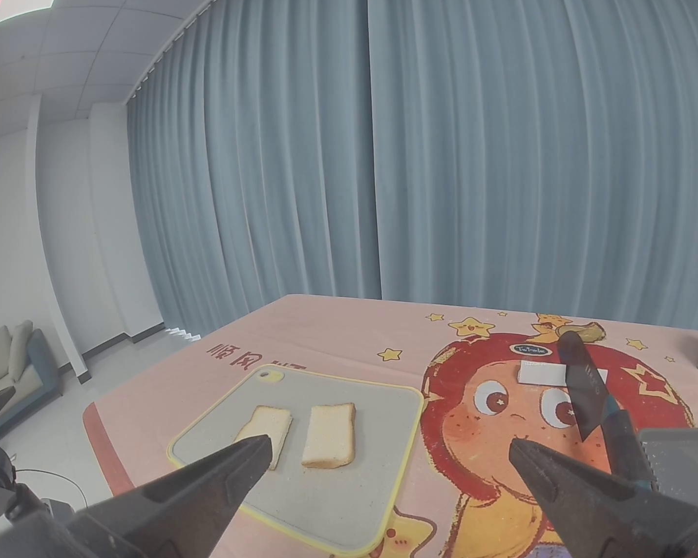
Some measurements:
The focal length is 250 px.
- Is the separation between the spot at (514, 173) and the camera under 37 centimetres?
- no
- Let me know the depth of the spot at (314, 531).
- Somewhere near 13.1 centimetres.
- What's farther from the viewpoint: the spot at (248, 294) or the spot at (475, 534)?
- The more distant is the spot at (248, 294).
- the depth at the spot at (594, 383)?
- 15.2 centimetres, roughly.
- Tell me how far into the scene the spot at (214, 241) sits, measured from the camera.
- Approximately 179.2 centimetres.
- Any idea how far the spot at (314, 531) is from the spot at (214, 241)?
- 196.7 centimetres or so.
